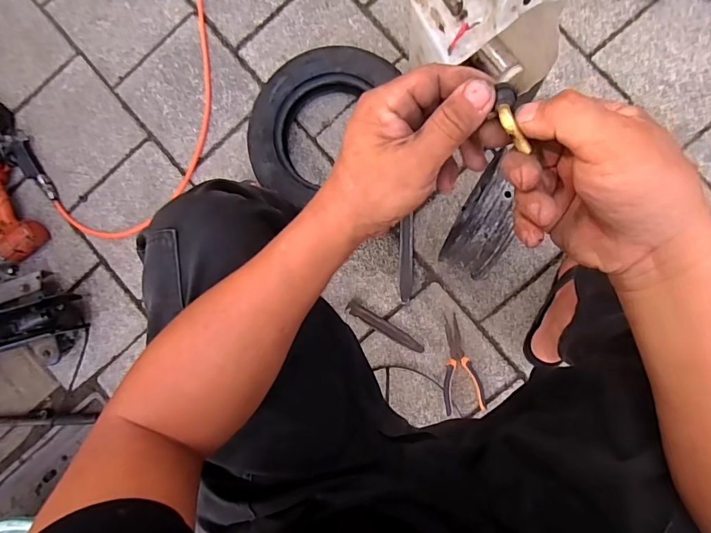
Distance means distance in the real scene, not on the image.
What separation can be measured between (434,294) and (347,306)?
0.570 feet

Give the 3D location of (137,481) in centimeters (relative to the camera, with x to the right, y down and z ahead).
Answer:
(-13.4, 13.2, 26.6)

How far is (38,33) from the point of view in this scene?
909 millimetres

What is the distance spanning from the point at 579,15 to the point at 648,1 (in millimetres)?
127

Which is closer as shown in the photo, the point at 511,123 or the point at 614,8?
the point at 511,123

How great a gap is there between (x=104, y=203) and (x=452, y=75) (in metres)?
0.836

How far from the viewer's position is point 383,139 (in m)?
0.285

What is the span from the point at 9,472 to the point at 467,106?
3.823 feet

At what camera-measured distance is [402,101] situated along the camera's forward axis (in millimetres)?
285

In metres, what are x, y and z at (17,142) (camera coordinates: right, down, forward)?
(-0.699, -0.257, 0.898)

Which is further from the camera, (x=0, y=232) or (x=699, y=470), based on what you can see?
(x=0, y=232)

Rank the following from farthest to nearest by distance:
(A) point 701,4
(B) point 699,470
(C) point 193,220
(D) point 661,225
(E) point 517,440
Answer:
(A) point 701,4
(E) point 517,440
(C) point 193,220
(B) point 699,470
(D) point 661,225

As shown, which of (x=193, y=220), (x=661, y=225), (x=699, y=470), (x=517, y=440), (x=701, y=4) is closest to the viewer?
(x=661, y=225)

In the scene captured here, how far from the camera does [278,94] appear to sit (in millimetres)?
798

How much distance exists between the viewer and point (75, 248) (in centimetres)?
90.6

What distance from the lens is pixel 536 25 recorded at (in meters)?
0.702

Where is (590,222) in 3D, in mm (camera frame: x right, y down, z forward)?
(152, -28, 278)

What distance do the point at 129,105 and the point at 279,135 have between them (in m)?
0.352

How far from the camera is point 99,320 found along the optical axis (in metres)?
0.904

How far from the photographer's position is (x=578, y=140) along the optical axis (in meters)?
0.242

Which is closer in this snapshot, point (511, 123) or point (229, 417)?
point (511, 123)

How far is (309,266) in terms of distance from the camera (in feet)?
1.018

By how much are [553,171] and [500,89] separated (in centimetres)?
6.8
